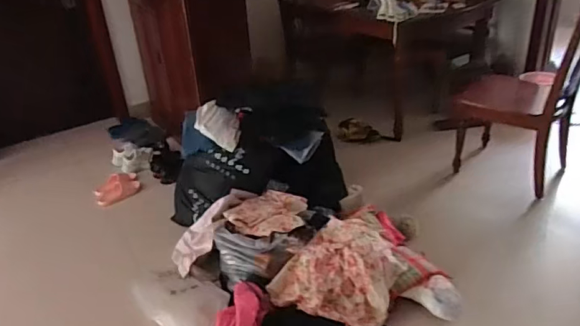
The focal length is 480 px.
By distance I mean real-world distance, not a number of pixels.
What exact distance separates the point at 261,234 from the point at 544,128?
4.496 ft

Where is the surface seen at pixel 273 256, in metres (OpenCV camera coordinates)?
(-0.064, 0.365, 1.885)

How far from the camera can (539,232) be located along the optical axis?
8.097 ft

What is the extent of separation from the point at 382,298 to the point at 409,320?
13.4 centimetres

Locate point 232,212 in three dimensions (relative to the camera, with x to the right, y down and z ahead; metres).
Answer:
(-0.250, 0.217, 2.089)

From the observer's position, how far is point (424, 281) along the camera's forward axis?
5.985ft

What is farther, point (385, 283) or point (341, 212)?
point (341, 212)

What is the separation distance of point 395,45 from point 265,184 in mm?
1153

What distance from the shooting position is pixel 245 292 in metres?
1.766

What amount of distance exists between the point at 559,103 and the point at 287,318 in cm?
159.2

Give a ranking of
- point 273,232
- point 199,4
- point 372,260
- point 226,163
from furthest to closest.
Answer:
point 199,4 > point 226,163 > point 273,232 > point 372,260

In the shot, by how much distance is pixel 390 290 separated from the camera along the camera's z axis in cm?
176.5

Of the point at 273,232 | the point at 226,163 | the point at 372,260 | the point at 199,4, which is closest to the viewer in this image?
the point at 372,260

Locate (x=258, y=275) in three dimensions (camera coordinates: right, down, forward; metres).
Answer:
(-0.122, 0.437, 1.877)

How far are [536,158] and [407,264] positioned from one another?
3.108 feet

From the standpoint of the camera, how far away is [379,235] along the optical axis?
6.113 ft

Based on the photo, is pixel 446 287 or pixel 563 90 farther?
pixel 563 90

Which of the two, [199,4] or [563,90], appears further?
[199,4]

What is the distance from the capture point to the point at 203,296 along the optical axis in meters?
1.895

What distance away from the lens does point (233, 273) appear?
1.955 m

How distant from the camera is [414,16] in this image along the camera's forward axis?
2.736 m

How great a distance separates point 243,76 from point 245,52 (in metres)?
0.138

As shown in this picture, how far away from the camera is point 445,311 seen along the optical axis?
1.688 metres
